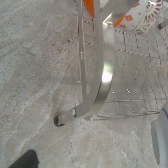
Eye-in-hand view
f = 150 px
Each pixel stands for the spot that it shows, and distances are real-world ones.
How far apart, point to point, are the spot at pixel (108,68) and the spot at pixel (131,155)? 22.2 cm
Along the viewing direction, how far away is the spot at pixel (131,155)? 28.5 cm
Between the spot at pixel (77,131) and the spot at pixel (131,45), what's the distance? 22.7 cm
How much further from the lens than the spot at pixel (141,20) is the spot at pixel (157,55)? 16.8 cm
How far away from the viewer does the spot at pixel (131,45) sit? 35.5 cm
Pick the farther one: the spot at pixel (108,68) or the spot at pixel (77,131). the spot at pixel (77,131)
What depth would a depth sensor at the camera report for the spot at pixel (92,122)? 26.7 cm
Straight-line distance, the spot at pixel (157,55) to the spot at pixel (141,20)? 20.3 cm
